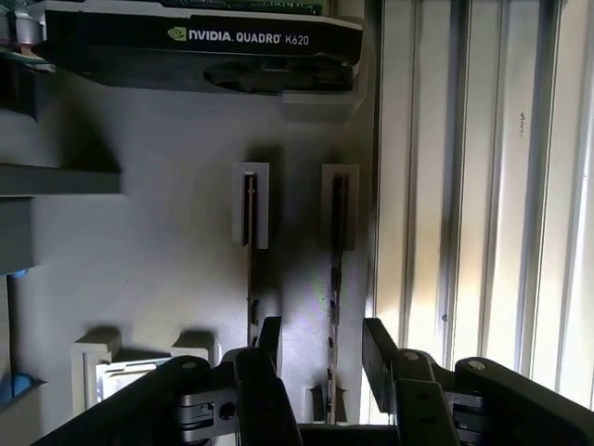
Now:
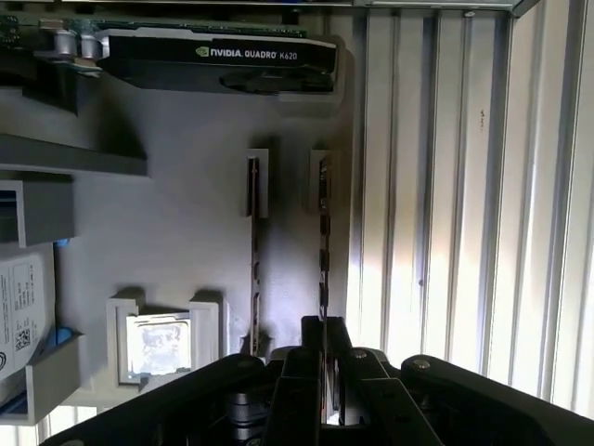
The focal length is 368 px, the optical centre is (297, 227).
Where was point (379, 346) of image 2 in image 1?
hidden
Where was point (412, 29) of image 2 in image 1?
[437, 12]
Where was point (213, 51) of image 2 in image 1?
[191, 33]
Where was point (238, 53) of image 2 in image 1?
[226, 36]
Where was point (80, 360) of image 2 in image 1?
[41, 415]
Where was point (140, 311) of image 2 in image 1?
[114, 357]
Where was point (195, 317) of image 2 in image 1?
hidden
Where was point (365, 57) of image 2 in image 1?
[382, 49]
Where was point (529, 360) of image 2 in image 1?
hidden
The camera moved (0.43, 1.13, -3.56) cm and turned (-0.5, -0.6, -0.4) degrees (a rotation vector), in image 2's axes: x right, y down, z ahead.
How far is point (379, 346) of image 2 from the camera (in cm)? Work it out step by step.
Match in image 1: hidden, so can't triangulate
Depth ≈ 22.3 cm
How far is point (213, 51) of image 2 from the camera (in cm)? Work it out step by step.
Match in image 1: (191, 33)
Lens distortion: small
With the camera's turn undone = (191, 33) rotated by (0.5, 0.6, 0.4) degrees = (196, 29)
Disparity in y = 29 − 51 = -22 px
Pixels from centre = 29 − 227 = -198 px
Depth = (focal length × move down − pixels from centre × move ahead) / disparity = (368 × 1.13 − (-198) × (-3.56)) / (-22) = (415.84 − 704.88) / (-22) = -289.04 / (-22) = 13.1 cm
